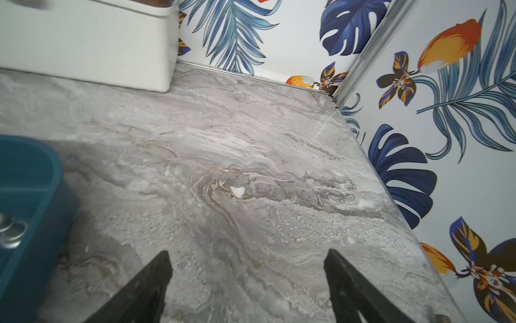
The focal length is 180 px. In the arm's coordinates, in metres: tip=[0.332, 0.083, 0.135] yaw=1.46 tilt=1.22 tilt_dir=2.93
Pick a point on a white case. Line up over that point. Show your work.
White case: at (110, 42)
Spot straight below the gripper: (219, 295)
Gap right in the image ≈ -0.206 m
Gap up in the image ≈ 0.267 m
Image right, in the arm's axes = (cos(yaw), sin(yaw)) = (cos(1.46), sin(1.46)) = (0.111, 0.994)
Image up, in the arm's axes = (-sin(yaw), cos(yaw)) = (-0.994, 0.111)
Move = gap right * image right + gap up * image up = -0.206 * (0.111, 0.994) + 0.267 * (-0.994, 0.111) = (-0.288, -0.175) m
Target = tip + move = (0.332, 0.083) + (-0.288, -0.175) = (0.044, -0.092) m
Length of the move = sqrt((-0.288)^2 + (-0.175)^2) = 0.337 m
Lined up before moving (within 0.02 m)? 0.337 >= 0.02, so no
